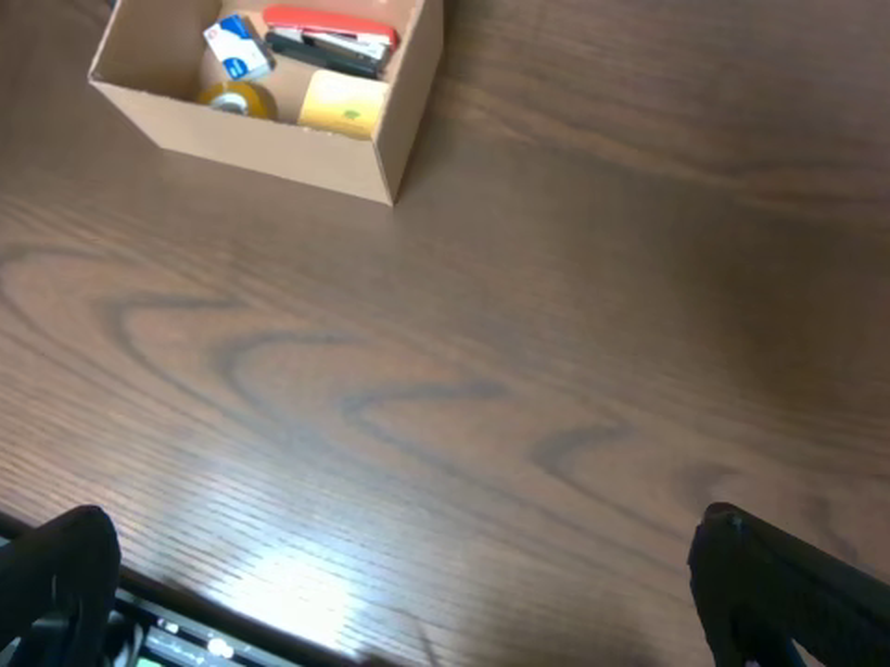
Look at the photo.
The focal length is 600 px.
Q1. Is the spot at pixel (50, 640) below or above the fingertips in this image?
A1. below

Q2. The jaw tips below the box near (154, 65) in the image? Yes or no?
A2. yes

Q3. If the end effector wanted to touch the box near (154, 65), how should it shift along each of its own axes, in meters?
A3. left: 0.173 metres, then up: 0.066 metres, then forward: 0.391 metres

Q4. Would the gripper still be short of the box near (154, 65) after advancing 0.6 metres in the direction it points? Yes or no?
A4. no

